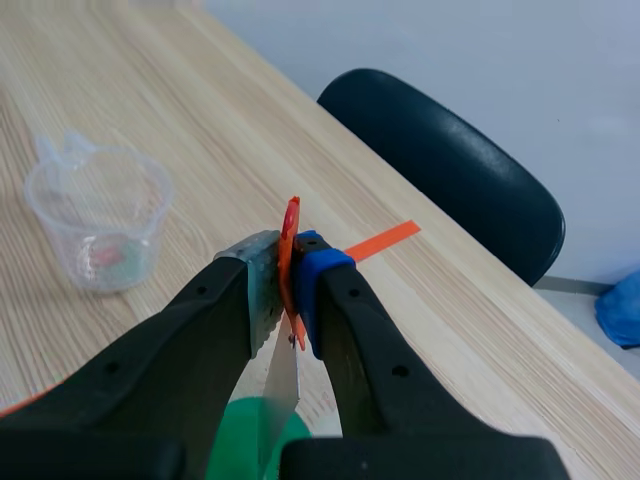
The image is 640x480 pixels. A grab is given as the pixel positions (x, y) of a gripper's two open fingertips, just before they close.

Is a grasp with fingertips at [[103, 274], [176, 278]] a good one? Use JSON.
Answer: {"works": false, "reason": "finger_hits_object"}

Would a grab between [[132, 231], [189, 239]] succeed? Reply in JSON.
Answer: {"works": true}

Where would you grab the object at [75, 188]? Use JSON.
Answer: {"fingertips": [[3, 204], [82, 211]]}

